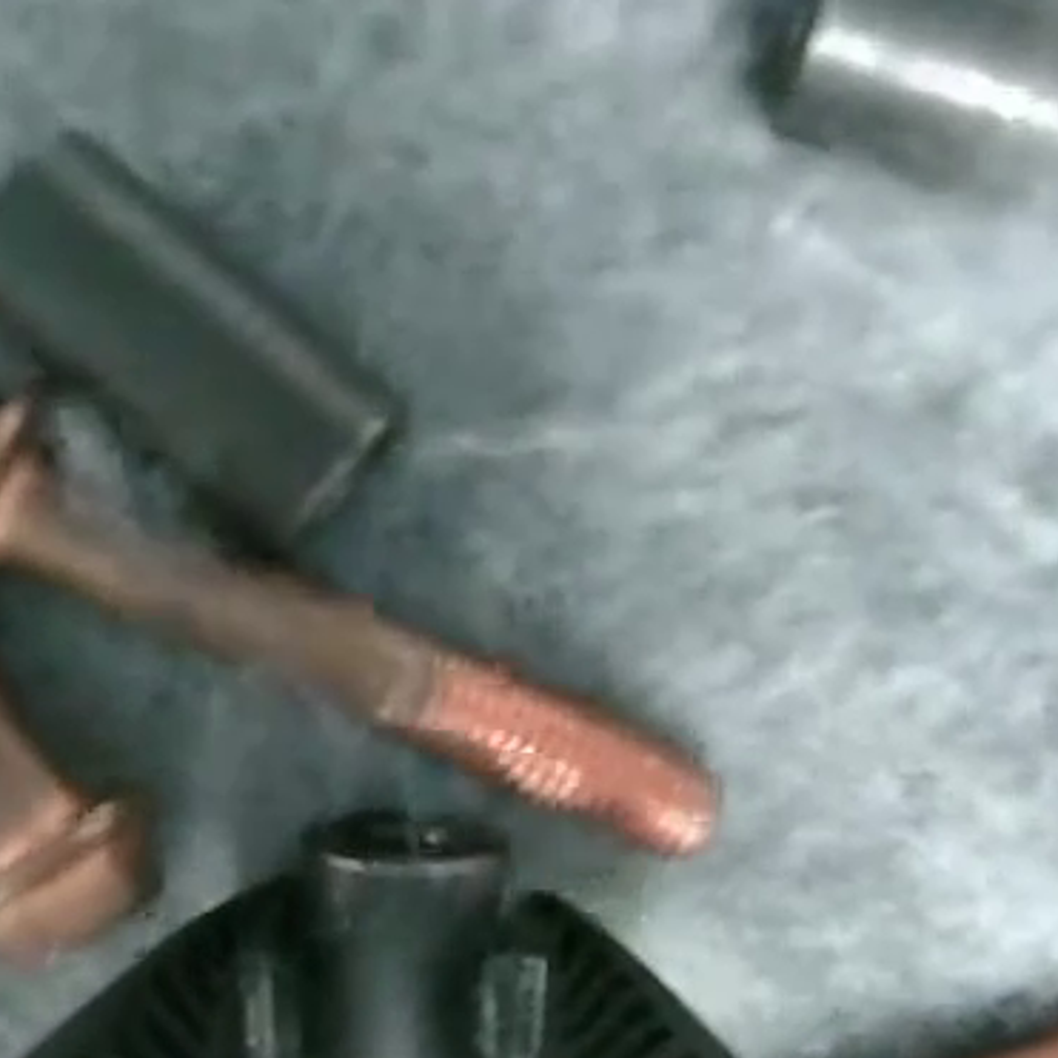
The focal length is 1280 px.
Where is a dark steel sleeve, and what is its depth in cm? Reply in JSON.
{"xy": [106, 283], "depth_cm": 10.6}
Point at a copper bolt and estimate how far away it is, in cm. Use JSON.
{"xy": [61, 856], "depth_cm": 11.5}
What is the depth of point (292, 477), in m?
0.107
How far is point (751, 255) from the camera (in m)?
0.110
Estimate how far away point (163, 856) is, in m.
0.122
